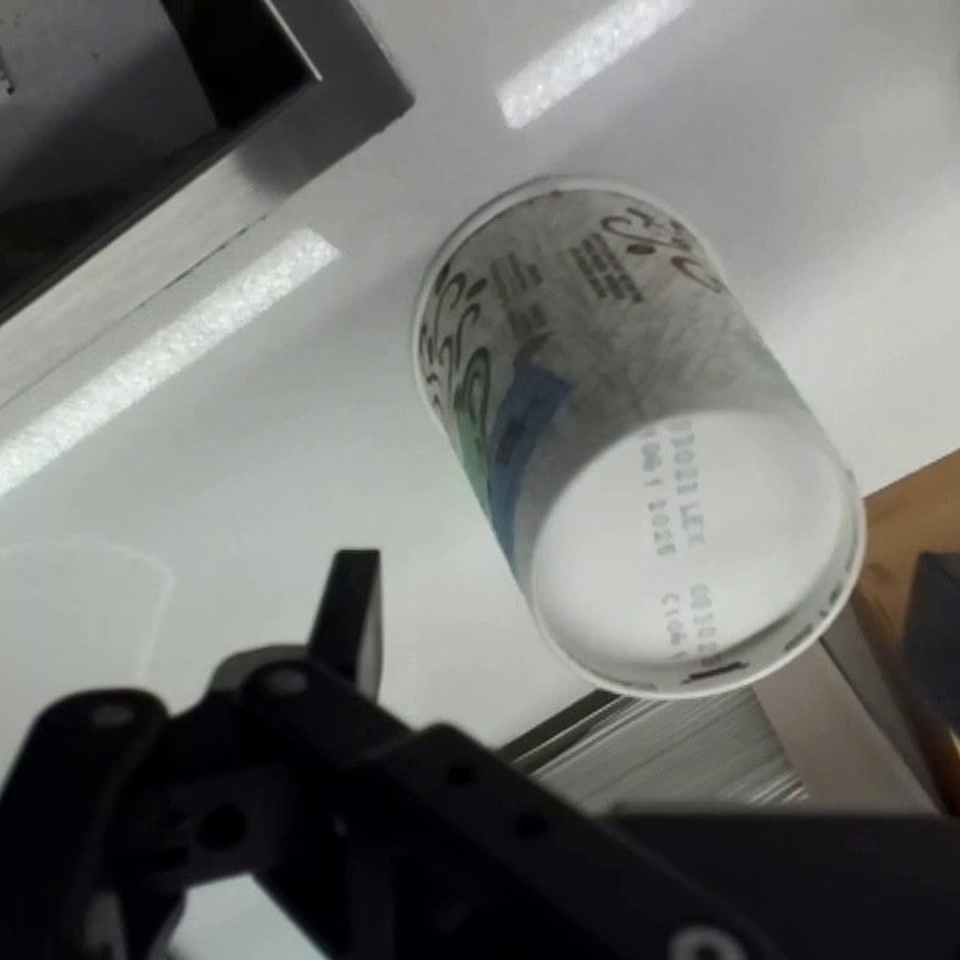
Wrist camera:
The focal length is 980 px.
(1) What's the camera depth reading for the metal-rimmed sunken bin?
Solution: 0.255 m
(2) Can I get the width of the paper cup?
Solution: 0.062 m
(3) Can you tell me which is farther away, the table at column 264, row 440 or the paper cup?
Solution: The table
